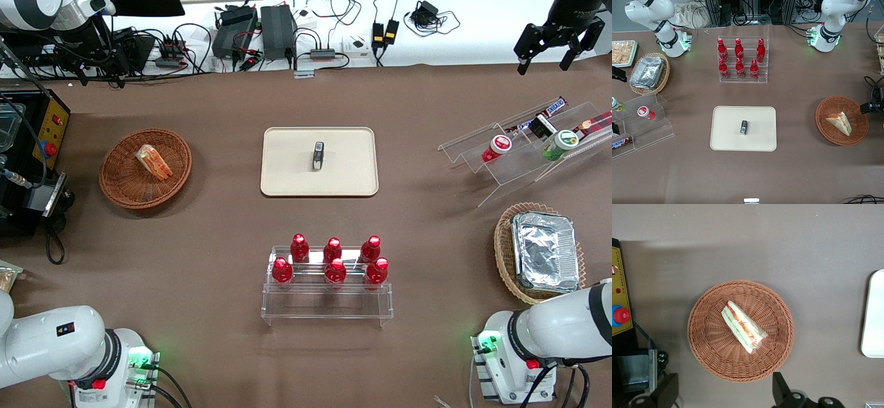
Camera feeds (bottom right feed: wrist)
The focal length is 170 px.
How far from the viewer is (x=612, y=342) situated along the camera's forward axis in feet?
1.384

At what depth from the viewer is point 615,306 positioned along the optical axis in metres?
0.425

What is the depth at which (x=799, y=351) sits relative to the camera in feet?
1.687

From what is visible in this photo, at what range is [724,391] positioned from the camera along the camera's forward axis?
545mm

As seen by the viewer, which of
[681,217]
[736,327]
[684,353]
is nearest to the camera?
[736,327]

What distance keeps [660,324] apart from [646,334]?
0.057 metres

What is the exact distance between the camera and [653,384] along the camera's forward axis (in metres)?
0.450

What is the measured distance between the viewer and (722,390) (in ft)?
1.786

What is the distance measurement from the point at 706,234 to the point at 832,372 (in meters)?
0.569

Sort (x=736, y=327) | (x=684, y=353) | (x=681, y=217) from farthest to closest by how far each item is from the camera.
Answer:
1. (x=684, y=353)
2. (x=681, y=217)
3. (x=736, y=327)

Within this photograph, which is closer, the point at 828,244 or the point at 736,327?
the point at 736,327

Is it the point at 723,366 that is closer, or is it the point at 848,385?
the point at 723,366

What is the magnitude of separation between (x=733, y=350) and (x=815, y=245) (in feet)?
1.258

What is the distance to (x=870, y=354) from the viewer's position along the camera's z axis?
50.7 centimetres

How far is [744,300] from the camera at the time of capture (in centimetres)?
47.3

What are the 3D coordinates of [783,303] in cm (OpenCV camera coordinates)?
(8.9, -1.2, 43.0)

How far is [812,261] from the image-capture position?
1.527 ft

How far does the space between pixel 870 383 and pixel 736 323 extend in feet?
1.591

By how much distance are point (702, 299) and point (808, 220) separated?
35.8 cm

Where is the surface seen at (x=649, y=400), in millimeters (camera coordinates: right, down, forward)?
(-61, 57, 100)

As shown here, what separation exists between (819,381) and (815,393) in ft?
0.151

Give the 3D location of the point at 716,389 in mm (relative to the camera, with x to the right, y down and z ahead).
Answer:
(-109, 272, 545)

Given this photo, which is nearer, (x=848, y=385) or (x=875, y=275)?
(x=875, y=275)
